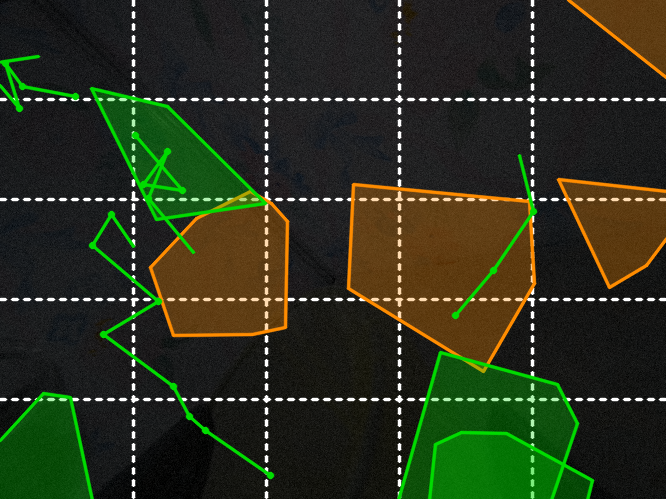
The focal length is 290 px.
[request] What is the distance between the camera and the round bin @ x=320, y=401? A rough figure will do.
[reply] 38 cm
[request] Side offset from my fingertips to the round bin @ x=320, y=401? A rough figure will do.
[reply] Left: 5 cm
